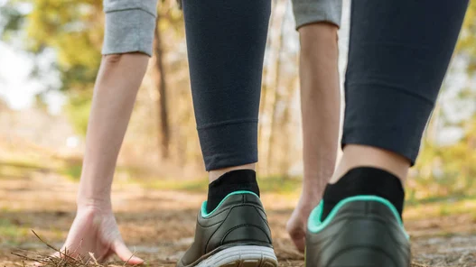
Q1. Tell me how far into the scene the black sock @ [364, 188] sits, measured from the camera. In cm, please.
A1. Close to 62.5 cm.

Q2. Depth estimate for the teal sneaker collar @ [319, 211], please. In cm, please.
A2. Roughly 67.9 cm from the viewpoint.

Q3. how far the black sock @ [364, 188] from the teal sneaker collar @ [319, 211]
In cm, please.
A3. Straight line: 6.4 cm.

